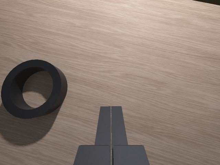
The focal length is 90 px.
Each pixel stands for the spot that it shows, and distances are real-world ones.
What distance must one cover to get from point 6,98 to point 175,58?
329 millimetres

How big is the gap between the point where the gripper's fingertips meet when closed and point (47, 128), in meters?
0.14

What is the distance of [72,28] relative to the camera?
0.21 m

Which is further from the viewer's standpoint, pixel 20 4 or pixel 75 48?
pixel 20 4

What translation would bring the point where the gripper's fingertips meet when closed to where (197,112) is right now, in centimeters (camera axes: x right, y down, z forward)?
(16.5, 1.8, 5.5)

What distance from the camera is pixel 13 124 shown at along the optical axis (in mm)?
172

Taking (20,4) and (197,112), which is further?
(20,4)

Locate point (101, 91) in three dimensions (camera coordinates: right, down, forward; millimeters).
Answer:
(-16, 17, 183)

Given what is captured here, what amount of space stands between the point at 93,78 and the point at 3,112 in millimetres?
183

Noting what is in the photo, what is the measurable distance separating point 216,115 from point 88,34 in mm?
303

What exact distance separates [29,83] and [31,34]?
0.11 meters

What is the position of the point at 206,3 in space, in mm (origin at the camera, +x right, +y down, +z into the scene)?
(235, -190, 222)

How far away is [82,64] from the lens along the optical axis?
194mm

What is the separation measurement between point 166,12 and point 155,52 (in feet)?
0.36

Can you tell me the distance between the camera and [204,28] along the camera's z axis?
0.21 metres

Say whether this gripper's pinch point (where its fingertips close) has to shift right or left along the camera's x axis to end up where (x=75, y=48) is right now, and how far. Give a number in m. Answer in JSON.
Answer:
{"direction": "left", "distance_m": 0.077}

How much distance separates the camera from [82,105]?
0.18 meters

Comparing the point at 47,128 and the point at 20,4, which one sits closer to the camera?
the point at 47,128

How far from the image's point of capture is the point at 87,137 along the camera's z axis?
6.56 inches

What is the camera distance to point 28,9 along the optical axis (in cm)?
22.4

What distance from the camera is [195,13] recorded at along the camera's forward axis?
8.56 inches

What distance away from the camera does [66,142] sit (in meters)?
0.17

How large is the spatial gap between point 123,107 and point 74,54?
0.15m

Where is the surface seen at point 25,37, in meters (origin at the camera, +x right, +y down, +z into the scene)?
(-0.192, -0.103, 0.208)

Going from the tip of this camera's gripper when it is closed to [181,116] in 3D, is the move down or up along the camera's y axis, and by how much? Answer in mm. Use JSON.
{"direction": "down", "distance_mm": 26}
